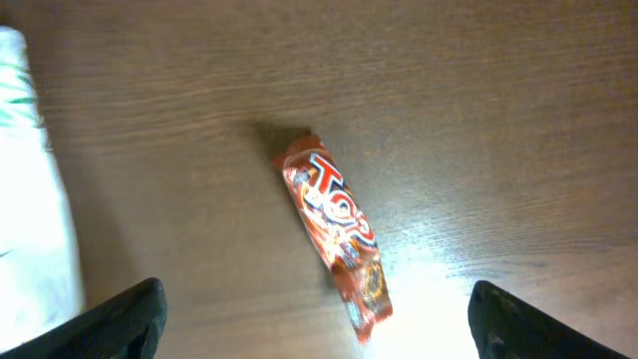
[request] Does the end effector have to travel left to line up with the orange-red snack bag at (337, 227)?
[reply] no
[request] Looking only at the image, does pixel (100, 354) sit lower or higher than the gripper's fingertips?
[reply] lower
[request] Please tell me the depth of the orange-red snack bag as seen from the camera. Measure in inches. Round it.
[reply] 9 inches
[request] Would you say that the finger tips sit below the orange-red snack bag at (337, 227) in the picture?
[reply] yes
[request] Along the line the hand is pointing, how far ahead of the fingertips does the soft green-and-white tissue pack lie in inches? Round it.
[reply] 3 inches
